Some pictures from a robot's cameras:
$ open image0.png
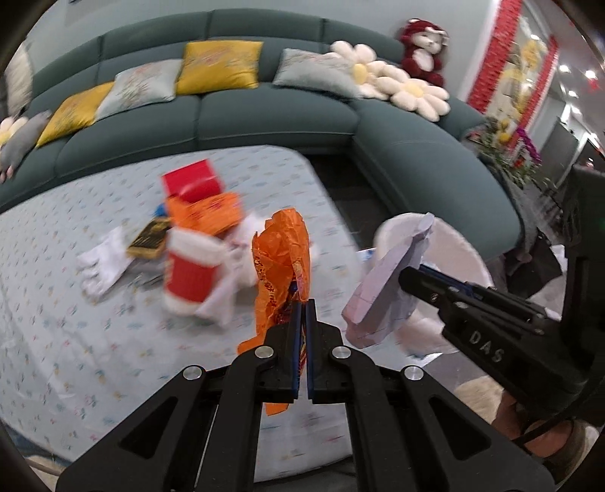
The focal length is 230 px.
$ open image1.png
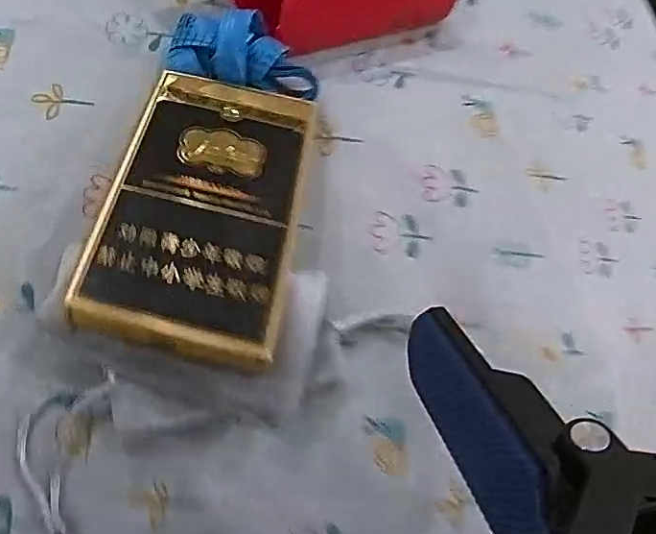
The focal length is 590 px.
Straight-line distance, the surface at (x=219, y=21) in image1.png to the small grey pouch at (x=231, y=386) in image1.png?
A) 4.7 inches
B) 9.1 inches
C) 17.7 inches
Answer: A) 4.7 inches
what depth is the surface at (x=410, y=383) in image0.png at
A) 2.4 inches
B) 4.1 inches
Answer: A) 2.4 inches
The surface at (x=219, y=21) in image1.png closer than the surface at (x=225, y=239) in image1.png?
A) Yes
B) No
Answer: B) No
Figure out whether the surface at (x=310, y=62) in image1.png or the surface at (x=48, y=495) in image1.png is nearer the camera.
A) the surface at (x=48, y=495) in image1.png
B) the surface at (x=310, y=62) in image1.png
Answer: A) the surface at (x=48, y=495) in image1.png
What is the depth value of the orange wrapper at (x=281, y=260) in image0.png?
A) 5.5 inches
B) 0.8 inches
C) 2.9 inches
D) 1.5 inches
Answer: A) 5.5 inches
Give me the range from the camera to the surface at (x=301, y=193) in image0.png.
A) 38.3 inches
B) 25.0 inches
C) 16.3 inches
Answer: C) 16.3 inches
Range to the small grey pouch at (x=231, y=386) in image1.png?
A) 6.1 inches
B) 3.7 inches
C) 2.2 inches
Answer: A) 6.1 inches
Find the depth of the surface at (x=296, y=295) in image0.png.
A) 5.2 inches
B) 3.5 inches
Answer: A) 5.2 inches
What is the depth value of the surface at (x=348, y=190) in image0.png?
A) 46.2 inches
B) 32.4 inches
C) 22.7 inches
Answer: A) 46.2 inches
